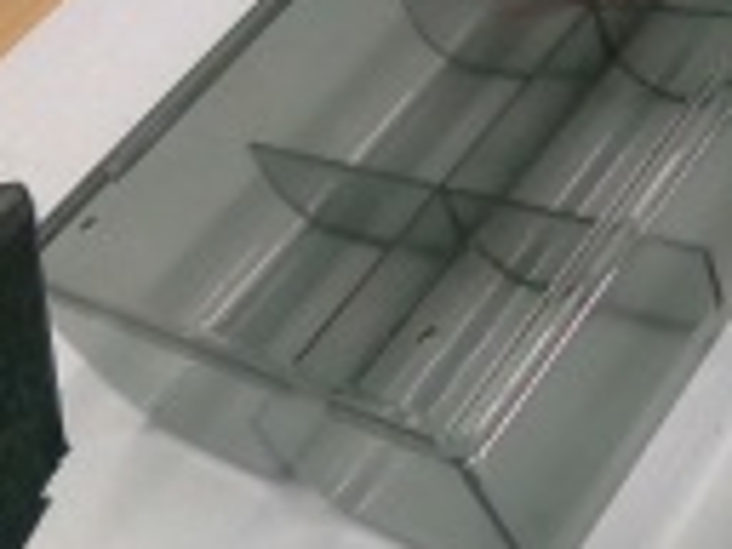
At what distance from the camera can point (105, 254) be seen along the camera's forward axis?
266 millimetres

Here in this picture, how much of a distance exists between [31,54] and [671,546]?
31.0 cm

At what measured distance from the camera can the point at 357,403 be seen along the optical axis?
0.617ft

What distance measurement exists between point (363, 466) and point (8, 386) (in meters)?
0.11

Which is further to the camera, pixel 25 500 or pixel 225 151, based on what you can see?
pixel 225 151

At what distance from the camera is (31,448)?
10.4cm

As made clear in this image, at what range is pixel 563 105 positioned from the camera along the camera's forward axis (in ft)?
0.91

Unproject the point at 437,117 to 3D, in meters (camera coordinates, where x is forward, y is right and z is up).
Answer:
(0.310, 0.018, 0.038)

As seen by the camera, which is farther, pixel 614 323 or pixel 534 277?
pixel 534 277

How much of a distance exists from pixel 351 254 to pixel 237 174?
3.2cm

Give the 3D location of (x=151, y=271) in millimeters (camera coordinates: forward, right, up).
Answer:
(276, -47, 0)

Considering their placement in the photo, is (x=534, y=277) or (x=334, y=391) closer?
(x=334, y=391)

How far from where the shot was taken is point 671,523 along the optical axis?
20.5cm

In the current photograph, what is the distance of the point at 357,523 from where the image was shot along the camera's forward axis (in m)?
0.23

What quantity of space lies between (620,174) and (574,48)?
1.25 inches

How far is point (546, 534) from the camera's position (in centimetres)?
19.7

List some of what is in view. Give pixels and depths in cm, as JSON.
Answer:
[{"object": "box", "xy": [540, 145], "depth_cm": 27.2}]

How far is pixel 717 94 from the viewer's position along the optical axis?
0.20 metres
